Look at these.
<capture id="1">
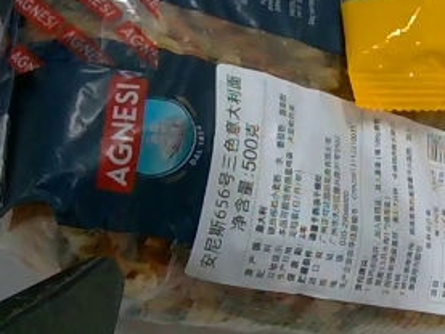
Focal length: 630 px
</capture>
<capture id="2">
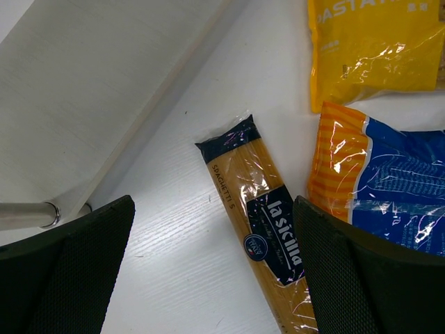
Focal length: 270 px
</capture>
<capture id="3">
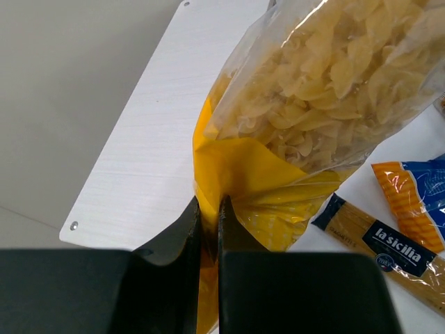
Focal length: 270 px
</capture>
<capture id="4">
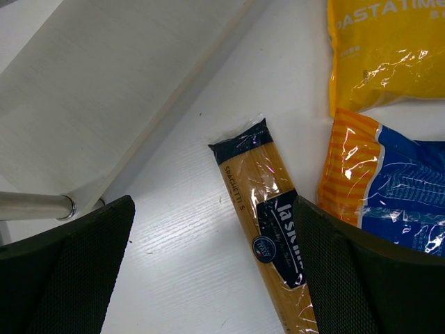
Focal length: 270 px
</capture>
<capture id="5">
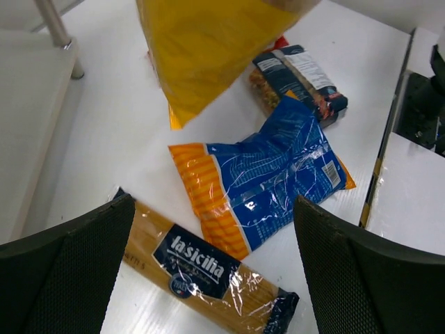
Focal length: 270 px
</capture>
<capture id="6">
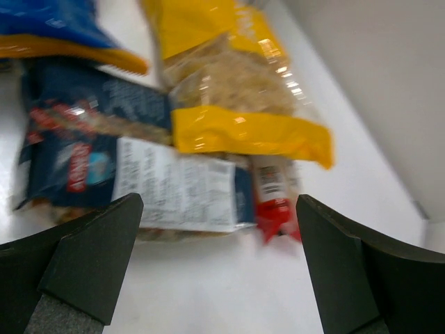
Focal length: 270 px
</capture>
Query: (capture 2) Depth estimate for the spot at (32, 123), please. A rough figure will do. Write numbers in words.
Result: thirty-one centimetres
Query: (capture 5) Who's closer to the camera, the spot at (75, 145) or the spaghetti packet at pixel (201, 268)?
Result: the spaghetti packet at pixel (201, 268)
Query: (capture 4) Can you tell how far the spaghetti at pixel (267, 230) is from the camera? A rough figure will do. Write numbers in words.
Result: thirty-two centimetres
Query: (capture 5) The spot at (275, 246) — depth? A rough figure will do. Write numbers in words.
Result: forty centimetres
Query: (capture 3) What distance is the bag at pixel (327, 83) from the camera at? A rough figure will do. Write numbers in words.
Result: twelve centimetres
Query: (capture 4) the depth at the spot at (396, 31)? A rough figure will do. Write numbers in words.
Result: thirty-one centimetres
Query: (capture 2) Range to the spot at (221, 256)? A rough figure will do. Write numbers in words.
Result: thirty-five centimetres
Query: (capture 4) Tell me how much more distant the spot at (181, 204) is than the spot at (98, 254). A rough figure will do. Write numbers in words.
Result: twenty-six centimetres
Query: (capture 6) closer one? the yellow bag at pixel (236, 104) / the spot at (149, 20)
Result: the yellow bag at pixel (236, 104)
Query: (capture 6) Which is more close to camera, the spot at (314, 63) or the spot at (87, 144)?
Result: the spot at (87, 144)
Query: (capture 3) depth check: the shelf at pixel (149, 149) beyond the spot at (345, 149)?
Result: yes
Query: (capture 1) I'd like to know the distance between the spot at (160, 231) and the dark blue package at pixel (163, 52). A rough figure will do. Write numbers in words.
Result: five centimetres
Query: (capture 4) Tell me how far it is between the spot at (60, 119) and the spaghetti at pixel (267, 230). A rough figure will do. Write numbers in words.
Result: twenty-eight centimetres
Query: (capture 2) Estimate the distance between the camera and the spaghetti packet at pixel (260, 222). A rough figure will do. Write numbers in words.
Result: thirty-two centimetres
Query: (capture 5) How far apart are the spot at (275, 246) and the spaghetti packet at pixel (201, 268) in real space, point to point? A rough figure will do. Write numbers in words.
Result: twelve centimetres
